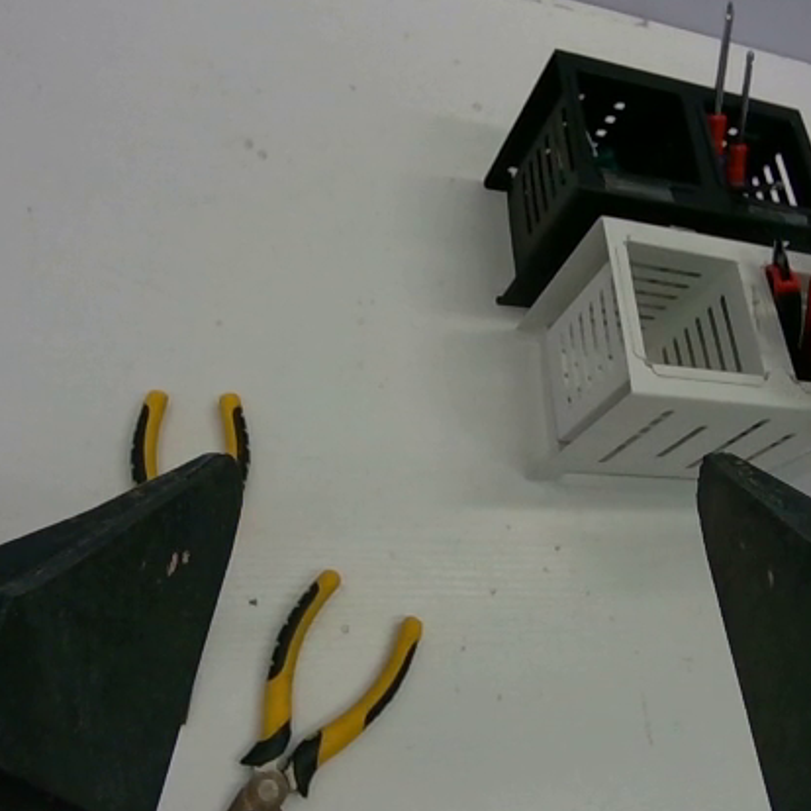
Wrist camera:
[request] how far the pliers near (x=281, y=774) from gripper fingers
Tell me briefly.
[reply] The pliers near (x=281, y=774) sits 27.5 centimetres from the gripper's fingertips.
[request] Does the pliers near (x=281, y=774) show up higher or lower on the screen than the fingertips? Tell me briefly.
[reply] The pliers near (x=281, y=774) is lower in the photo.
